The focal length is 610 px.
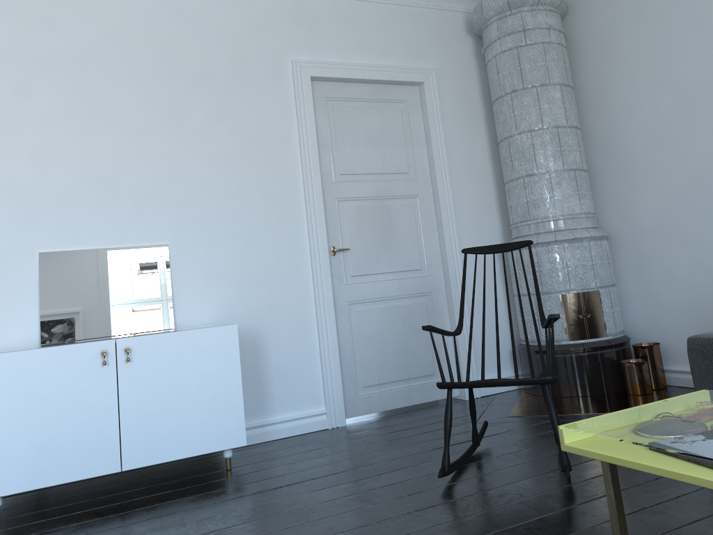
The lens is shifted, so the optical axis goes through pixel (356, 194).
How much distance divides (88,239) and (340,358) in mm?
1745

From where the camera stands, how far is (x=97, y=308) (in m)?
3.45

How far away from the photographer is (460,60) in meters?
4.91

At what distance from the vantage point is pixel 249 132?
4.06 m

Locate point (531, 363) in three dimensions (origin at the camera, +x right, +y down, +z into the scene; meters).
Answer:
(0.85, 0.82, 2.97)

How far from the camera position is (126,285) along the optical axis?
11.6 feet

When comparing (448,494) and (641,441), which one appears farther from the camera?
(641,441)

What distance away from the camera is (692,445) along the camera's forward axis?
779 centimetres

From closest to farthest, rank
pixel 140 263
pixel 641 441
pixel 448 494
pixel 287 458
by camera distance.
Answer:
pixel 448 494, pixel 287 458, pixel 140 263, pixel 641 441

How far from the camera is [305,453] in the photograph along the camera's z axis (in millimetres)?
3318

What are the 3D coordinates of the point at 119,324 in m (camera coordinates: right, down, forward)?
(-1.34, 0.74, 3.48)

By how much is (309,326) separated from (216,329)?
90cm

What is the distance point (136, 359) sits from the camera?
3007mm

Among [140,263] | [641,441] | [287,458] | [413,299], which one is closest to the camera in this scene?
[287,458]

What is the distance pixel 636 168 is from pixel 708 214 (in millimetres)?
605

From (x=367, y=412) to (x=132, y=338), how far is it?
1.75m

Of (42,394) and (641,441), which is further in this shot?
(641,441)

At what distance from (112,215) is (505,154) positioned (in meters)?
2.73

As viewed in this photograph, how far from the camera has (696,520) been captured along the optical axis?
193cm

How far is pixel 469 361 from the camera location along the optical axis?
9.99 feet

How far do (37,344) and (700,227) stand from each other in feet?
13.0

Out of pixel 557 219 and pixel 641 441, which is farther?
pixel 641 441

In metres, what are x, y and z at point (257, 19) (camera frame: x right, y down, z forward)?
(-0.68, -1.21, 4.25)
